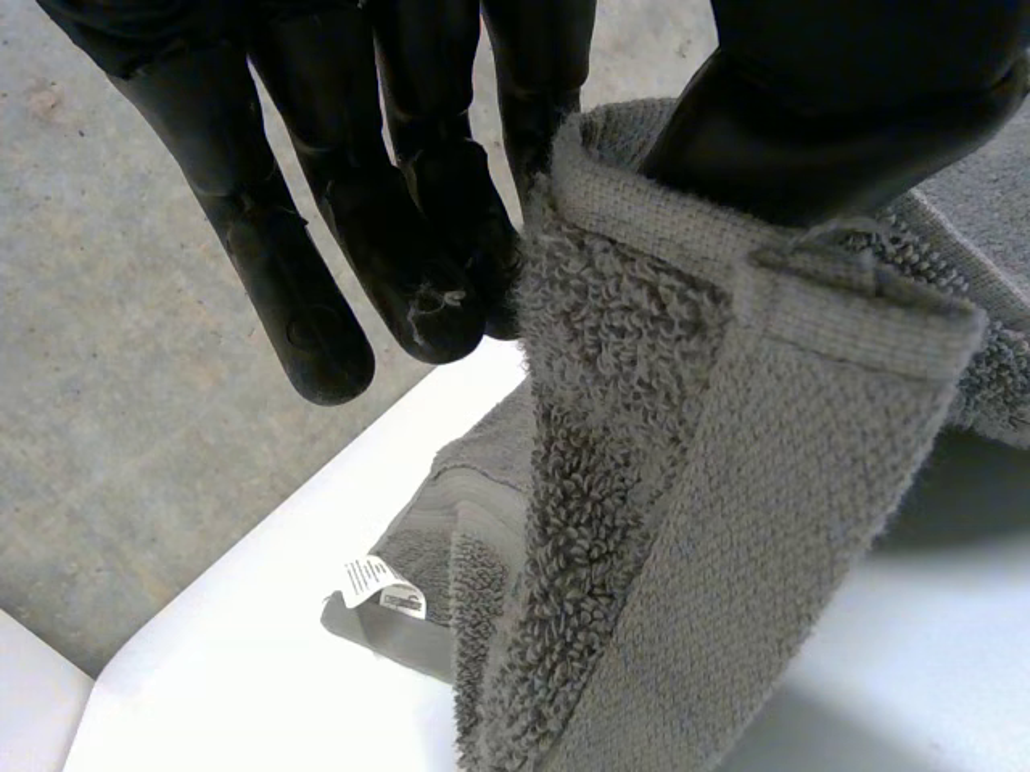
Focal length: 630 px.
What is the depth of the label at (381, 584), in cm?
28.7
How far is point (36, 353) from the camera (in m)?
0.554
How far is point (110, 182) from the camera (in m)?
0.572
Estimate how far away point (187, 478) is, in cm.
61.1
